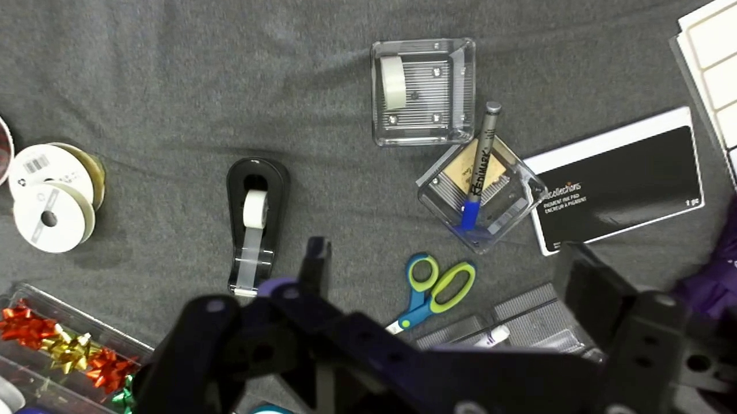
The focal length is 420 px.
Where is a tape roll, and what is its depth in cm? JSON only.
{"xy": [254, 204], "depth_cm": 46.4}
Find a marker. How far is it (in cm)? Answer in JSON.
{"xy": [472, 204], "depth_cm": 48.3}
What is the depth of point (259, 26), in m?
0.475
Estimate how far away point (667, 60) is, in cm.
47.8
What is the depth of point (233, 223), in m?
0.481
